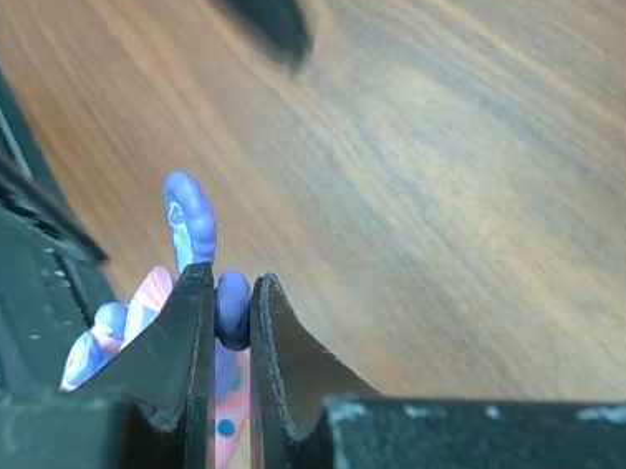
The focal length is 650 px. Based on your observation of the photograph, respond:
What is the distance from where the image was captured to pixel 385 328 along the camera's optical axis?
300mm

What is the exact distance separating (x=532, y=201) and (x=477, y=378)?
82 mm

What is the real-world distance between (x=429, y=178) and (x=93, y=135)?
205 mm

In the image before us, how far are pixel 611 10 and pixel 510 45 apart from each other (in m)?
0.047

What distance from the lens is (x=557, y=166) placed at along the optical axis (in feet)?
0.993

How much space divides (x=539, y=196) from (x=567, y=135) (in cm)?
3.2

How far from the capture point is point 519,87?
12.60 inches

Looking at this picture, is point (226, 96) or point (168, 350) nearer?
point (168, 350)

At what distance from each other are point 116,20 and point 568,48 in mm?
273

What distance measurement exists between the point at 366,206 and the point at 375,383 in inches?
3.30

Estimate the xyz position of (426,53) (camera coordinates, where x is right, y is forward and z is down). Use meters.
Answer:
(0.058, 0.340, -0.093)

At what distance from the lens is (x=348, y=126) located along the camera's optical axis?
1.111ft

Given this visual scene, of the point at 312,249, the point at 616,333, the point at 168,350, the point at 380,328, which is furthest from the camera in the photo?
the point at 312,249

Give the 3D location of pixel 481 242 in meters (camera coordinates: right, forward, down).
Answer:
(0.074, 0.300, 0.003)

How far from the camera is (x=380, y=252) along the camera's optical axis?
0.312 meters

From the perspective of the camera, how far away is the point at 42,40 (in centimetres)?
43.0

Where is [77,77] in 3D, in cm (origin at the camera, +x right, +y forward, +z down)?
(-15.4, 40.8, -10.3)

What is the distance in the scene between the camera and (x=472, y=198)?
309 millimetres

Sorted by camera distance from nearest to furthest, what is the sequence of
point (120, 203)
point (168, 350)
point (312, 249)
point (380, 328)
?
point (168, 350)
point (380, 328)
point (312, 249)
point (120, 203)

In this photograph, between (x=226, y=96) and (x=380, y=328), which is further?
(x=226, y=96)

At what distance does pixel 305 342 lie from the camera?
100 millimetres

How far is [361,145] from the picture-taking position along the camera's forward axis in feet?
1.094

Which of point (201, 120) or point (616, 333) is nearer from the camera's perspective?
point (616, 333)
